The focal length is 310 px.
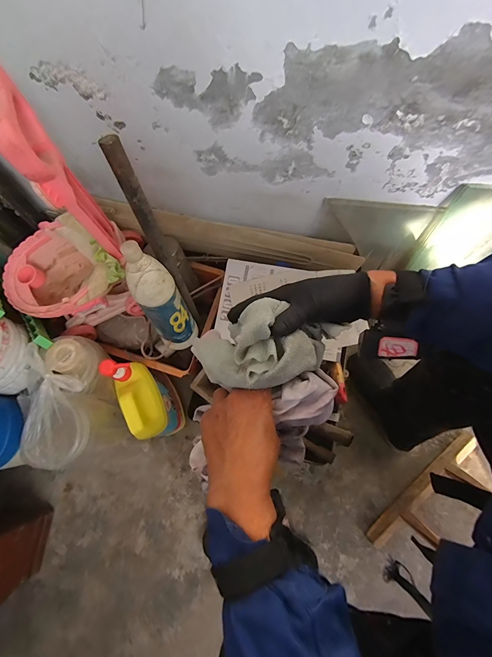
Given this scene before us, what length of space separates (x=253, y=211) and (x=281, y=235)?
0.238ft

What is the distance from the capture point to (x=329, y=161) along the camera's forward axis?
0.434 meters

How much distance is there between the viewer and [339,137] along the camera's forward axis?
397mm

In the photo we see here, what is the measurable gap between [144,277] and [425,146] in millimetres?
417

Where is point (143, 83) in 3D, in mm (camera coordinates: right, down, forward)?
(-118, -282, 361)

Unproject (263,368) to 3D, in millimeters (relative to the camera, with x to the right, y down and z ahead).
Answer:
(17, 38, 298)

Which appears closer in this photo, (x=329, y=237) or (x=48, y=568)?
(x=329, y=237)

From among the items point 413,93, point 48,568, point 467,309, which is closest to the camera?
point 467,309

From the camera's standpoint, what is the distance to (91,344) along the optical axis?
551 mm

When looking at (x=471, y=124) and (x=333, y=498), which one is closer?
(x=471, y=124)

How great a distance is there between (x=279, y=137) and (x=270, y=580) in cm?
46.8

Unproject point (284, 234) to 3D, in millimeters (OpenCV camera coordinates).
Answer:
(73, -177, 592)

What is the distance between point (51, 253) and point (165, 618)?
2.469 feet

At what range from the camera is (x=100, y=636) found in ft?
2.072

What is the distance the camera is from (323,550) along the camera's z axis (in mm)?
651

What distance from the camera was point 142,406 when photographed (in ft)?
1.847

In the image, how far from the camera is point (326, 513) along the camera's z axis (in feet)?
2.211

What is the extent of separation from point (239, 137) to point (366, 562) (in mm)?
809

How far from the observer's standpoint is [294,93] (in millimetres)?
351

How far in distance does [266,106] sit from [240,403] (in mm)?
342

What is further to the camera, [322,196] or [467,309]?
[322,196]

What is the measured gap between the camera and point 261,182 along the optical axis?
49.0cm

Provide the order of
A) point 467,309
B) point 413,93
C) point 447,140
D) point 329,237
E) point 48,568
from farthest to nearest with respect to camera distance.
1. point 48,568
2. point 329,237
3. point 447,140
4. point 413,93
5. point 467,309
